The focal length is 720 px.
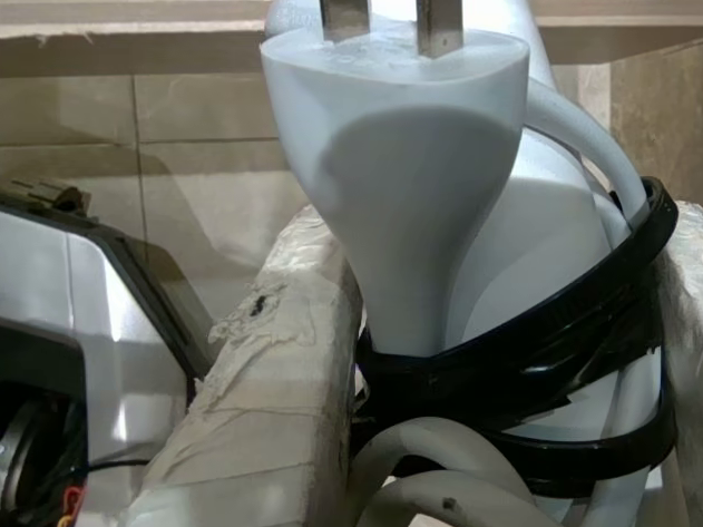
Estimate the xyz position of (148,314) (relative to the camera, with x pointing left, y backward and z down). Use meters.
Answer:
(0.178, -0.665, 0.046)

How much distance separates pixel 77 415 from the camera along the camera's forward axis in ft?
2.387

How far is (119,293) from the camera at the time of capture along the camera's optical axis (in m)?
0.656

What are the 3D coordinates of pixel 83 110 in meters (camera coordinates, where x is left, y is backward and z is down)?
(0.307, -0.871, -0.176)

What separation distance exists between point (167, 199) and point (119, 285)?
0.811ft

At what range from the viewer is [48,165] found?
34.69 inches

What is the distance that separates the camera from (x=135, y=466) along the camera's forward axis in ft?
2.252

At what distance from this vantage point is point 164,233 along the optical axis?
2.917ft

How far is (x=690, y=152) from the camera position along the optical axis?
0.644 metres

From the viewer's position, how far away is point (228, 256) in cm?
89.1

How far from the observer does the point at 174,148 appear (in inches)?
34.39

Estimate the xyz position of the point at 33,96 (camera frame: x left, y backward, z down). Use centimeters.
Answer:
(36.0, -87.0, -19.2)

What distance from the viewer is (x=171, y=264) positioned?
0.894 meters

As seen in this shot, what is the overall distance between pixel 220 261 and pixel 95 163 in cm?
18.1

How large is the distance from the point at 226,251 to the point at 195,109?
17.0 centimetres
